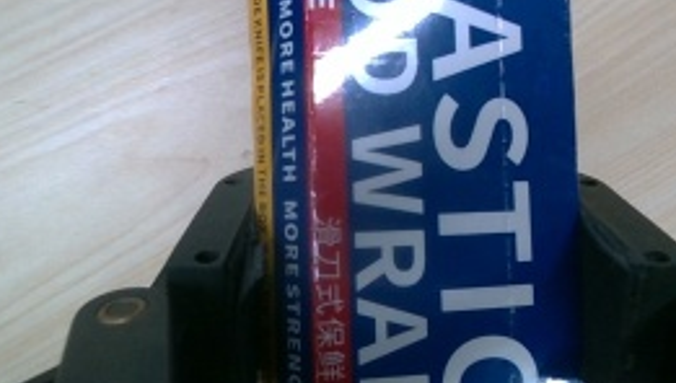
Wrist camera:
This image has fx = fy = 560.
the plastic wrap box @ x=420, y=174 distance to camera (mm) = 82
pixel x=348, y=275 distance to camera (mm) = 81
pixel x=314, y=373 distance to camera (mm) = 80
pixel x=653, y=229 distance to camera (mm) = 79
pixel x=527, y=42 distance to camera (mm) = 85
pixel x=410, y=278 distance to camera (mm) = 82
